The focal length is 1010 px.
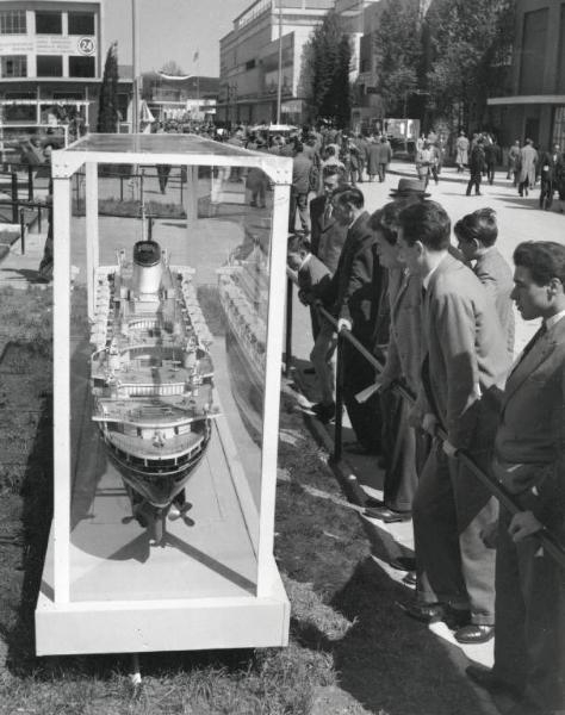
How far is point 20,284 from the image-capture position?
15.5 m

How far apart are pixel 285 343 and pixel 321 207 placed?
1893 millimetres

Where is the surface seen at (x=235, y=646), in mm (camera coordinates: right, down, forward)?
(-205, 1259, 4406)

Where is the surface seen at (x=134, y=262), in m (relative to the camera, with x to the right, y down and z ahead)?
(-1.08, -0.69, 7.36)

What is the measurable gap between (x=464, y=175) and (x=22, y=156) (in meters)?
21.1

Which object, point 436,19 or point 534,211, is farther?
point 436,19

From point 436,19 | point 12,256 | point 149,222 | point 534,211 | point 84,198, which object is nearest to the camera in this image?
point 84,198

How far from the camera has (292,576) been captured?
554 centimetres

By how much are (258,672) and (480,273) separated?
2.74 m

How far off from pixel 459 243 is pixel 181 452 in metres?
2.46

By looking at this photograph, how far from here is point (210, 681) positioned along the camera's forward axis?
4.44 metres

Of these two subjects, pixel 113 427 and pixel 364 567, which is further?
pixel 364 567

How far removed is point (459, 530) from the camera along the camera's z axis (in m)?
4.85

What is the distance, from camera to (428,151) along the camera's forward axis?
36.1 meters

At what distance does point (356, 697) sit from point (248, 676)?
1.60ft

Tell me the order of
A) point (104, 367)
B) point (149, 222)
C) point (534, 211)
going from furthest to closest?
point (534, 211)
point (149, 222)
point (104, 367)

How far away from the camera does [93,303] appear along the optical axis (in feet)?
27.9

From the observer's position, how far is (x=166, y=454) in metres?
4.69

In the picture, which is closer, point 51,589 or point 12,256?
point 51,589

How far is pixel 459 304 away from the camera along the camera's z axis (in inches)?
179

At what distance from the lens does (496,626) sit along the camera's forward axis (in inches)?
169

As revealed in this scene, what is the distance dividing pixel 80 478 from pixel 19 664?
139 cm

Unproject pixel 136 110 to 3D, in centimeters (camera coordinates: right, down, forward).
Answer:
(-297, -503, 2058)
